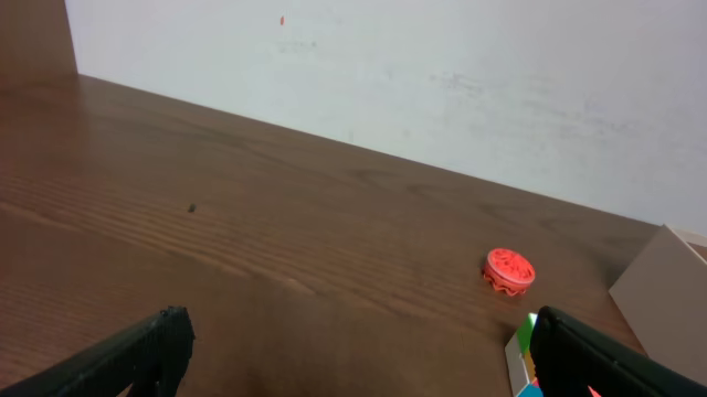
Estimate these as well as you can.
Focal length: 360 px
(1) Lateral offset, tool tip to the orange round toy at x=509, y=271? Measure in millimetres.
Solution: It's 162 mm to the right.
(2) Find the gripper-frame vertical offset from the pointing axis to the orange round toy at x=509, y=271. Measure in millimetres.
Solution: It's 162 mm down in the gripper's frame.
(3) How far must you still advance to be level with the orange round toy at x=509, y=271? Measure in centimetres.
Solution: Close to 23 cm.
